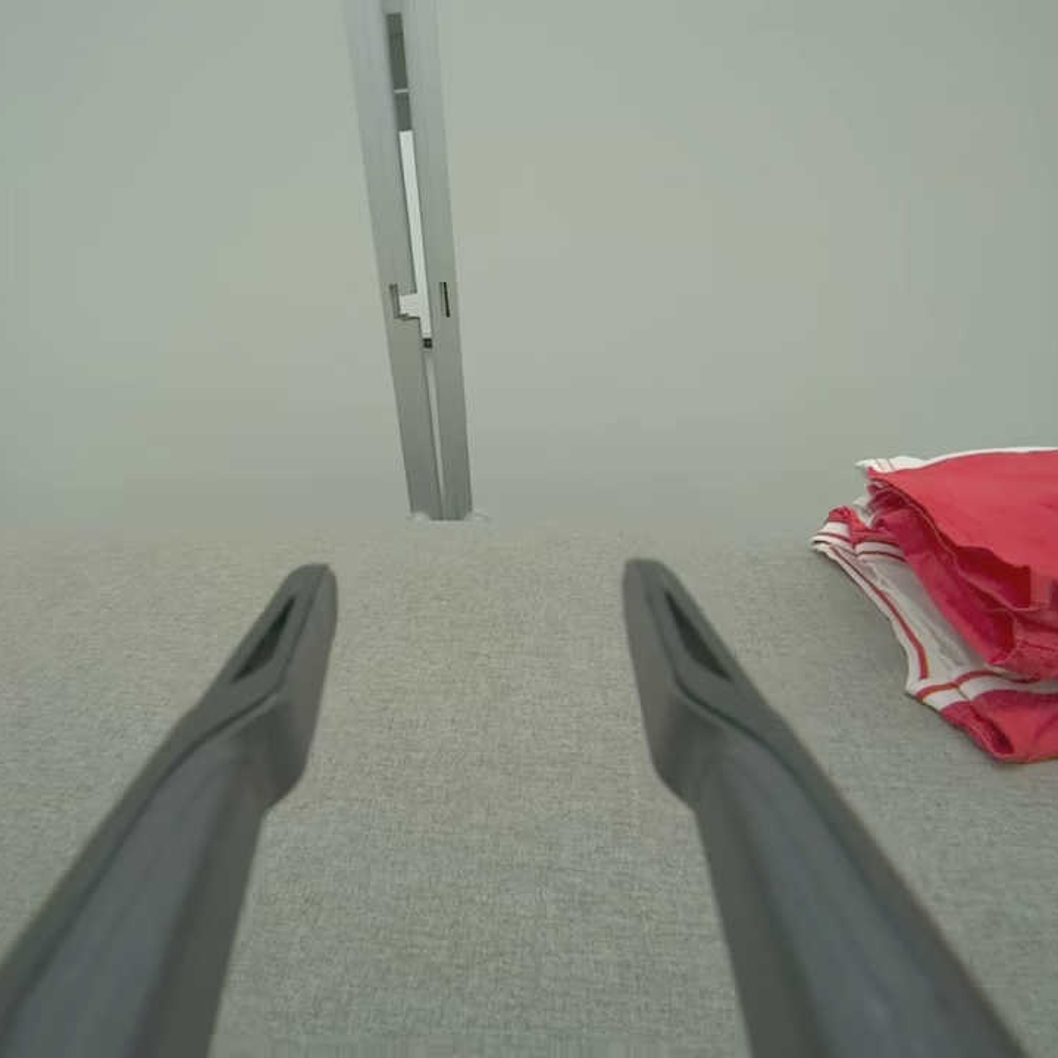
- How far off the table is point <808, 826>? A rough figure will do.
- Approximately 7 inches.
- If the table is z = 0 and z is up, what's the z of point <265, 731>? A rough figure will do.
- Approximately 7 inches.
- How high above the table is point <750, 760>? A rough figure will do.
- Approximately 7 inches.
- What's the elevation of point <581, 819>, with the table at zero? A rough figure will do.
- Approximately 0 inches.
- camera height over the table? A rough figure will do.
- Approximately 9 inches.
